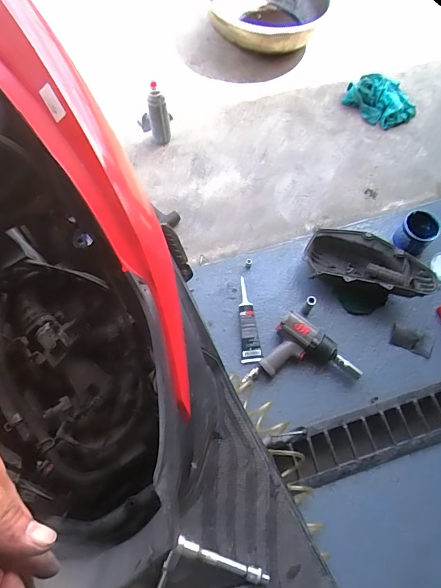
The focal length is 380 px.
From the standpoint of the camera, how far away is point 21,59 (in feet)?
1.249

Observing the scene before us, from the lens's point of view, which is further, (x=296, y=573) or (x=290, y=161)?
(x=290, y=161)

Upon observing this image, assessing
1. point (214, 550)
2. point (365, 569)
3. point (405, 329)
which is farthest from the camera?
point (405, 329)

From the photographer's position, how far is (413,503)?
90.5 cm

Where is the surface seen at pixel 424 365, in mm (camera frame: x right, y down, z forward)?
(547, 193, 1027)

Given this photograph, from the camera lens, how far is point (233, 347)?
103.7 cm

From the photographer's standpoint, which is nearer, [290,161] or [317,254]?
[317,254]

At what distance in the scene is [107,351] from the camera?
624 millimetres

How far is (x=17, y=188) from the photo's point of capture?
408 millimetres

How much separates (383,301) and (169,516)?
874 millimetres

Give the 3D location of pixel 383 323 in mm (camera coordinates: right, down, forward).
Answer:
(456, 81, 1073)

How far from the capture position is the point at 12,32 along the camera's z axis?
0.371 m

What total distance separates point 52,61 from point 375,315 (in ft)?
3.155

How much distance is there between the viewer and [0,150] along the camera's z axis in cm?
39.0

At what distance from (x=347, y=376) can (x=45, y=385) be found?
74.8cm

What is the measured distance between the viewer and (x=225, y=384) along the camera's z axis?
66.9cm

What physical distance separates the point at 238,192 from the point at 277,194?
0.126 meters

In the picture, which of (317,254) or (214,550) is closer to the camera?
(214,550)

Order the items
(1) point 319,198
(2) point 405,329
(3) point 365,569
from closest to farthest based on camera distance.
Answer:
(3) point 365,569 < (2) point 405,329 < (1) point 319,198

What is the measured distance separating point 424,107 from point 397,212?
45.5 centimetres

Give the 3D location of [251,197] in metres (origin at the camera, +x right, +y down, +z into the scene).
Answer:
(0.102, -0.318, 1.262)

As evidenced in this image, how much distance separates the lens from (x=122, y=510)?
517 mm

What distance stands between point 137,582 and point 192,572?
84 mm
